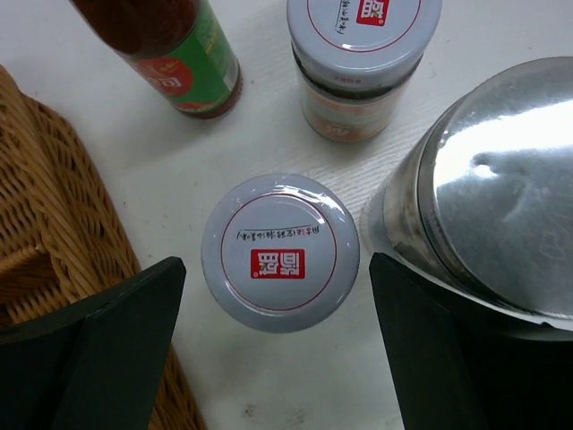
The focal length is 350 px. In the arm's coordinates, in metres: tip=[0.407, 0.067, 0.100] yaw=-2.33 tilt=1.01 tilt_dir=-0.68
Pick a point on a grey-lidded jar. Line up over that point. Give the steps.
Grey-lidded jar: at (280, 253)
Where the gripper would land: (276, 263)
Error right in the image ~ 0.004 m
Error up in the image ~ 0.004 m
Image right, in the arm's axes = (cos(yaw), sin(yaw)) = (cos(-2.33), sin(-2.33)) = (-0.688, -0.725)
Image up, in the arm's axes = (-sin(yaw), cos(yaw)) = (0.725, -0.688)
Move = error right * image right + error up * image up = 0.004 * (-0.688, -0.725) + 0.004 * (0.725, -0.688) = (0.000, -0.006) m
Target = tip + move = (0.407, 0.067) + (0.000, -0.006) = (0.407, 0.061) m
Length of the move = sqrt(0.000**2 + (-0.006)**2) = 0.006 m
Lined up before the move (within 0.02 m)? 0.006 < 0.02, so yes
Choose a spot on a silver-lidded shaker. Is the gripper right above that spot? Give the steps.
Silver-lidded shaker: at (501, 205)
Where the gripper would land: (276, 263)
Error right in the image ~ 0.064 m
Error up in the image ~ 0.012 m
Image right, in the arm's axes = (cos(yaw), sin(yaw)) = (cos(-2.33), sin(-2.33)) = (-0.688, -0.725)
Image up, in the arm's axes = (-sin(yaw), cos(yaw)) = (0.725, -0.688)
Move = error right * image right + error up * image up = 0.064 * (-0.688, -0.725) + 0.012 * (0.725, -0.688) = (-0.035, -0.055) m
Target = tip + move = (0.407, 0.067) + (-0.035, -0.055) = (0.372, 0.012) m
Length of the move = sqrt((-0.035)**2 + (-0.055)**2) = 0.065 m
Lined up (within 0.02 m)? 0.065 >= 0.02, so no
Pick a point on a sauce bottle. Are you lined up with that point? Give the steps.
Sauce bottle: at (175, 54)
Where the gripper would land: (276, 263)
Error right in the image ~ -0.046 m
Error up in the image ~ 0.098 m
Image right, in the arm's axes = (cos(yaw), sin(yaw)) = (cos(-2.33), sin(-2.33)) = (-0.688, -0.725)
Image up, in the arm's axes = (-sin(yaw), cos(yaw)) = (0.725, -0.688)
Move = error right * image right + error up * image up = -0.046 * (-0.688, -0.725) + 0.098 * (0.725, -0.688) = (0.103, -0.034) m
Target = tip + move = (0.407, 0.067) + (0.103, -0.034) = (0.510, 0.033) m
Length of the move = sqrt(0.103**2 + (-0.034)**2) = 0.108 m
Lined up (within 0.02 m)? 0.108 >= 0.02, so no
